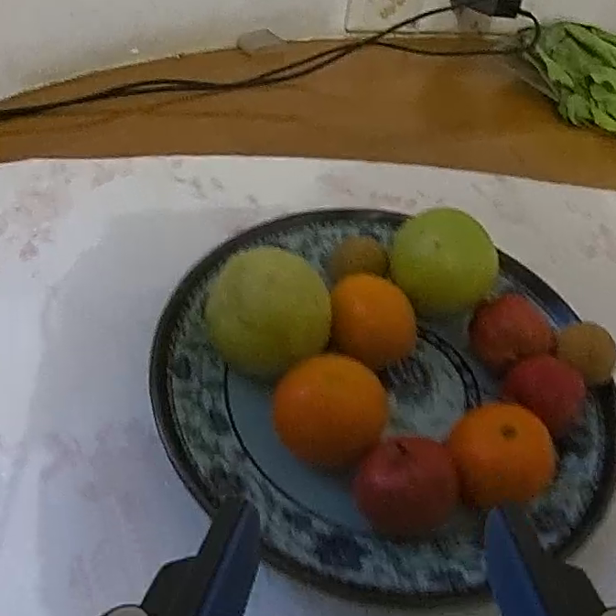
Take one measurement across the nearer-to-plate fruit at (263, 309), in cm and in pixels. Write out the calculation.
Physical span: about 4.0 cm
Opposite edges: (210, 340), (320, 278)
Apparent span = sqrt((320 - 210)^2 + (340 - 278)^2) = 126 px
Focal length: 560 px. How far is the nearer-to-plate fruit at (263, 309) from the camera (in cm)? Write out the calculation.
Depth = focal length * physical span / apparent span = 560 * 4.0 / 126 = 17.8 cm
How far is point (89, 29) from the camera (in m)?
0.329
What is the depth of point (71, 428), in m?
0.173
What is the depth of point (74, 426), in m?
0.174
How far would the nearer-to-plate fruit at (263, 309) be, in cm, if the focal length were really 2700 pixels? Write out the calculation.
Depth = focal length * physical span / apparent span = 2700 * 4.0 / 126 = 85.7 cm
